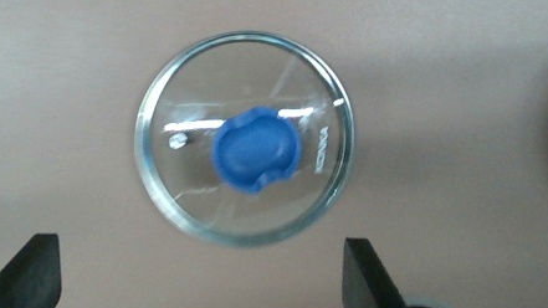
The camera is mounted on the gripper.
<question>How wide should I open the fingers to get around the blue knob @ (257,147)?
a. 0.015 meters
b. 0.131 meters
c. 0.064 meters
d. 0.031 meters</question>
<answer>c</answer>
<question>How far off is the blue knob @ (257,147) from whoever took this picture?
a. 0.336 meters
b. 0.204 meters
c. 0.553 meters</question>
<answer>a</answer>
